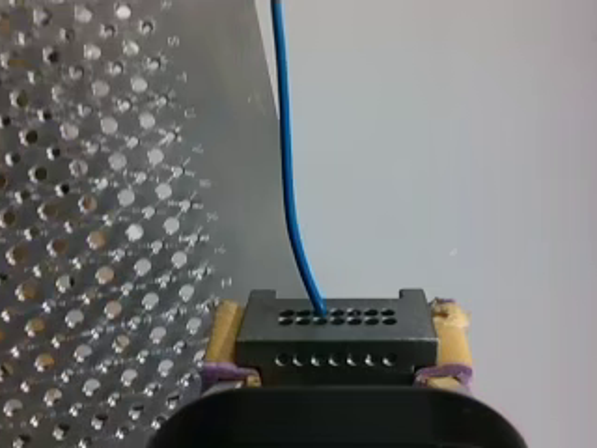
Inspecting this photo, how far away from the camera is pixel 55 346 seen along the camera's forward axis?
1.034 ft

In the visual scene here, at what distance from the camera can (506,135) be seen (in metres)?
0.40

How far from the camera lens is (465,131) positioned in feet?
1.25

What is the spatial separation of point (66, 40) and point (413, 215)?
228mm

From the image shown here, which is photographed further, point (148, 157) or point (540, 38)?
point (540, 38)

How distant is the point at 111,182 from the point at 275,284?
110 mm

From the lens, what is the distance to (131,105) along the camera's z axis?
320 millimetres

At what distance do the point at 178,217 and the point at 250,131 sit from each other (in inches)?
2.61

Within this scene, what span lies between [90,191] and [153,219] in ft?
0.12

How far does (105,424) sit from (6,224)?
0.12 m

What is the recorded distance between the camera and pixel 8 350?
309mm

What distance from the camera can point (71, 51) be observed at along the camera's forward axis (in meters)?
0.31

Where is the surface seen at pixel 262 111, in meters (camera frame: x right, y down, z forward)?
(-0.022, -0.067, 0.340)

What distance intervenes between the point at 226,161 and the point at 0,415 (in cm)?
18.4

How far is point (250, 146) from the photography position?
338 millimetres

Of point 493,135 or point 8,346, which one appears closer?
point 8,346

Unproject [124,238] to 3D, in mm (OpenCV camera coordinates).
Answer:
(-97, 8, 320)

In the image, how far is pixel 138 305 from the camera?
0.32m

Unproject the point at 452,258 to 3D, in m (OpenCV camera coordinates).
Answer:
(0.108, 0.024, 0.387)

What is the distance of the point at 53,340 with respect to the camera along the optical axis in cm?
31.5
